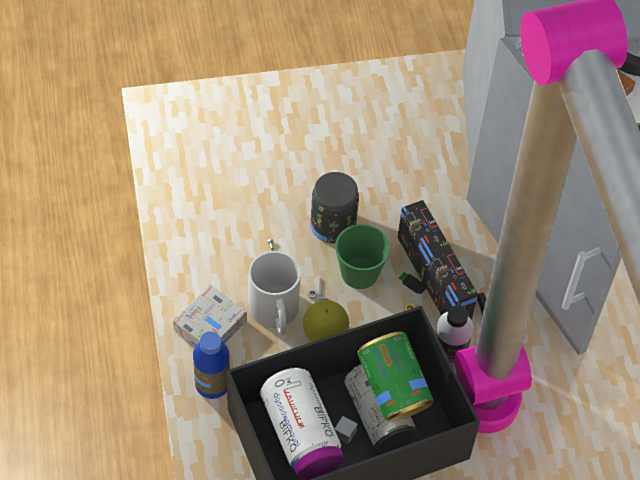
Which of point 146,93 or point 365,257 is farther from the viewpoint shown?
point 146,93

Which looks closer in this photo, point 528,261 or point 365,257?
point 528,261

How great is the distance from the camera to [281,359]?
2.13 m

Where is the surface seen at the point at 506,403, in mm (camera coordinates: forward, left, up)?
(2186, -272, -238)

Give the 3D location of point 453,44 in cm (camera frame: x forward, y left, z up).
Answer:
(366.6, -32.6, 47.7)

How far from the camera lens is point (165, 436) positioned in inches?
120.55

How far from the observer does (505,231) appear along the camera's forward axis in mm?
1842

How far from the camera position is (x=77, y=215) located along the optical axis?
3.35 meters

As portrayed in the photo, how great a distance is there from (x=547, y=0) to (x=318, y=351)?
598 millimetres

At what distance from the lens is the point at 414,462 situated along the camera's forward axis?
2.10 m

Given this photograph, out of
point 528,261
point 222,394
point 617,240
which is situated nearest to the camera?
point 617,240

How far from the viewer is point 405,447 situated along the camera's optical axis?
2.05 m

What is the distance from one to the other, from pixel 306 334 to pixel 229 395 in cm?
16.7

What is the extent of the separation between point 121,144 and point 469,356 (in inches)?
61.32

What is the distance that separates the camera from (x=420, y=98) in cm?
253.7

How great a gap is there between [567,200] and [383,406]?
1.266ft

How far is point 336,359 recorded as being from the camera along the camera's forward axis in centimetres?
219.9
